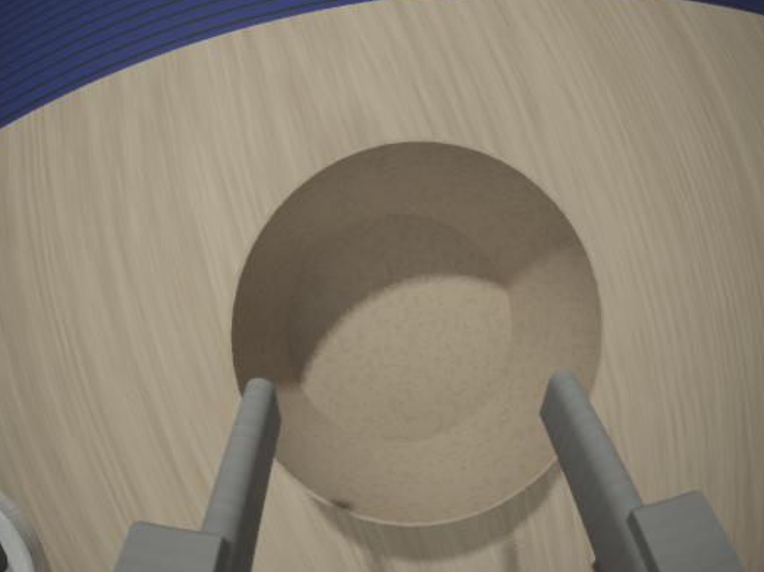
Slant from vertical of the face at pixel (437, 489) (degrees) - 14 deg
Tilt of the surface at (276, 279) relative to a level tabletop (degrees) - 71 deg
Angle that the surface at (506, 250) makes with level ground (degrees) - 69 deg
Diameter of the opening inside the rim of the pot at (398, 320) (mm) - 166 mm
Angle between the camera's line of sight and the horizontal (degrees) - 81 deg
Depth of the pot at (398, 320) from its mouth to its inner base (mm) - 65 mm
